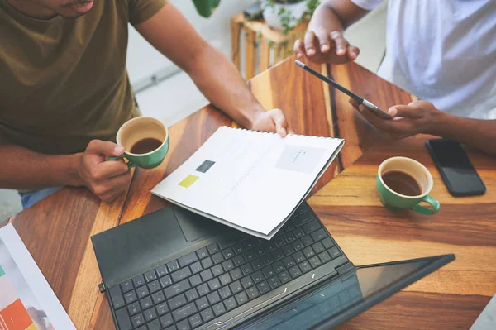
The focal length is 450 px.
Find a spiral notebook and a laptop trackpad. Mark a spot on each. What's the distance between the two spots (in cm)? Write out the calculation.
Spiral notebook: at (249, 178), depth ~ 67.6 cm
Laptop trackpad: at (195, 225), depth ~ 66.3 cm
Gap in the image plane ~ 10.4 cm
Depth gap = 67.6 - 66.3 = 1.3 cm
Distance = sqrt(gap in the image plane**2 + depth gap**2) = sqrt(10.4**2 + 1.3**2) = 10.5 cm
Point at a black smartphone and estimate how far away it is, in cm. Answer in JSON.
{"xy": [455, 168], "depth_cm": 71.9}
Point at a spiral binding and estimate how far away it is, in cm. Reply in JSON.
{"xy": [276, 133], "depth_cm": 73.0}
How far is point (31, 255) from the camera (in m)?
0.640
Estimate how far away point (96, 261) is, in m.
0.632
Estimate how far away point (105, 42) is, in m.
0.821
